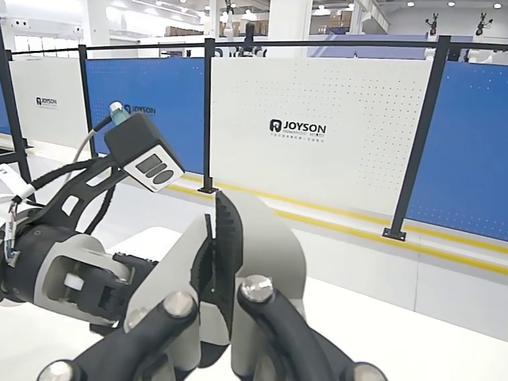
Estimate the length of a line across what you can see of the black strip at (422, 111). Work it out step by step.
Actual size ≈ 109.0 cm
Endpoints: (393, 237), (441, 35)
Size in pixels = √((441 - 393)² + (237 - 35)²) = 208 px
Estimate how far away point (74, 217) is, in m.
0.259
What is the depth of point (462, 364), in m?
0.441
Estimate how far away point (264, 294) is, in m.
0.084
